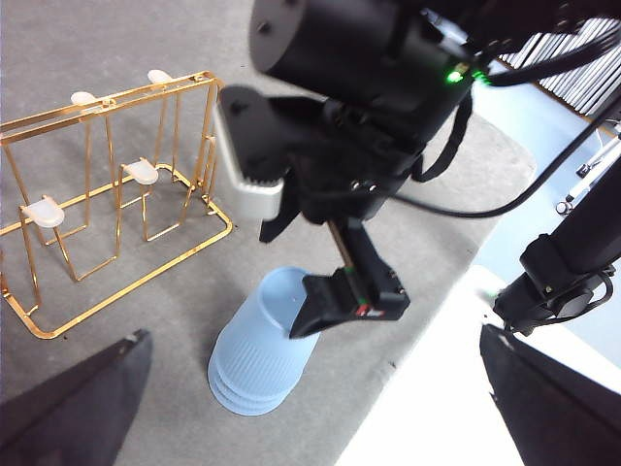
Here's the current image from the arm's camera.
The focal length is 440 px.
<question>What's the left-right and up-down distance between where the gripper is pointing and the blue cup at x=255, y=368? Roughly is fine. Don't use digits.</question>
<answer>Left by five centimetres, down by fifteen centimetres.</answer>
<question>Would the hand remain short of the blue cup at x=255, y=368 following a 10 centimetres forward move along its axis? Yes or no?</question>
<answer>Yes.</answer>
